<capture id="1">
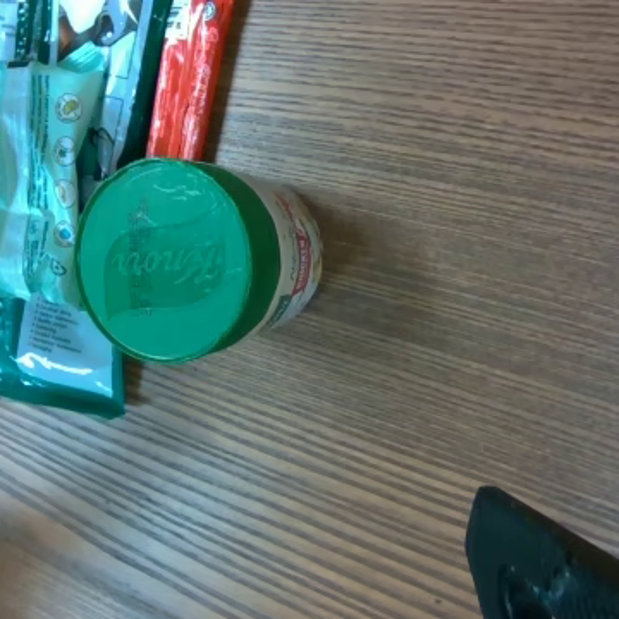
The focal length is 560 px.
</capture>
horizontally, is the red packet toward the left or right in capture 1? left
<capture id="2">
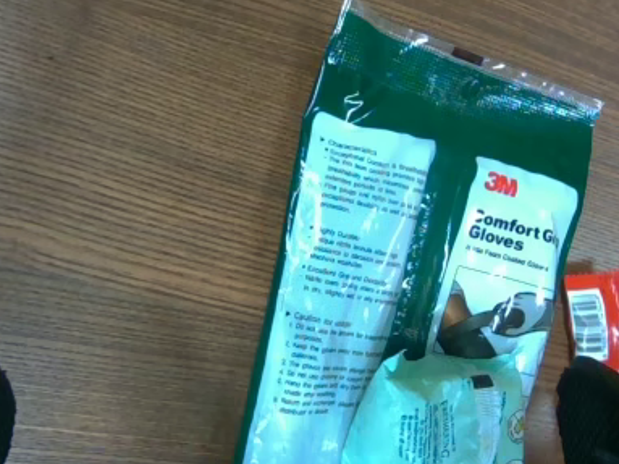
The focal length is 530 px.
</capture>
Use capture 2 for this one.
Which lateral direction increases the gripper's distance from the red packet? left
